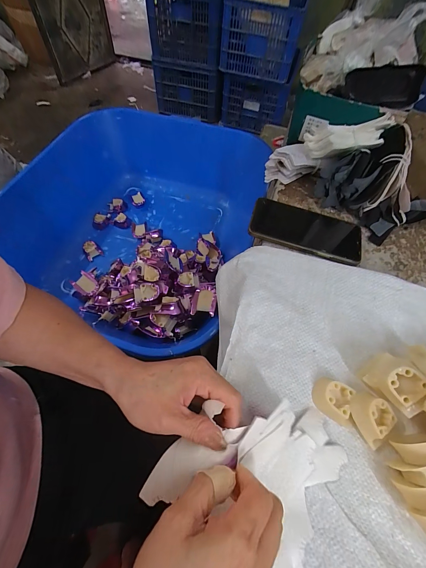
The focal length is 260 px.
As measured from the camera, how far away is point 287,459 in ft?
0.798

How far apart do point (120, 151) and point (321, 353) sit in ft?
2.394

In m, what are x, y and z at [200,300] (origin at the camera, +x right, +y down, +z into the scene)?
(-0.022, 0.028, 0.447)

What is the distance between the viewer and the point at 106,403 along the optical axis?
39.7cm

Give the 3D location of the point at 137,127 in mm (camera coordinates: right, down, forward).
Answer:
(-205, -425, 718)

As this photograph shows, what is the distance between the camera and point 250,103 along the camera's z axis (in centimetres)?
176.2

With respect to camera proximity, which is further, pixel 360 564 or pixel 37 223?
pixel 37 223

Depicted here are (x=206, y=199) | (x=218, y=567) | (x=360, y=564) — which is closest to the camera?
(x=218, y=567)

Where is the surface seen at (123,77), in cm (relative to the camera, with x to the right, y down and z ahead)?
(-68.8, -158.1, 202.0)

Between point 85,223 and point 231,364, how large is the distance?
1.905ft

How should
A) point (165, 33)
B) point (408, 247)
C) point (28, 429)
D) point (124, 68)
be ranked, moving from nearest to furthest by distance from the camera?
point (28, 429)
point (408, 247)
point (165, 33)
point (124, 68)

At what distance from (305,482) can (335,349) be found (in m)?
0.138

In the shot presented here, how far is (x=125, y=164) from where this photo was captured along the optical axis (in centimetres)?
75.5

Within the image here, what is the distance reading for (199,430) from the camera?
211 millimetres

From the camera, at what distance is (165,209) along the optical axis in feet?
2.493

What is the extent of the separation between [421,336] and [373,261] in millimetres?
118

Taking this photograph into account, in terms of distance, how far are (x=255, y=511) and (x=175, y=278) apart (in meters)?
0.350

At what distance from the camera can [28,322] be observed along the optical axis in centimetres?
26.0

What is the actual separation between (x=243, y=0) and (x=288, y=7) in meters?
0.286

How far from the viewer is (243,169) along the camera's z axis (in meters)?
0.700

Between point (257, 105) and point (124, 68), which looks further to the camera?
point (124, 68)

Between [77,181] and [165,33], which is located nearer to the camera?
[77,181]

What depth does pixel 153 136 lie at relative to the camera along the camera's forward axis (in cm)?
72.6
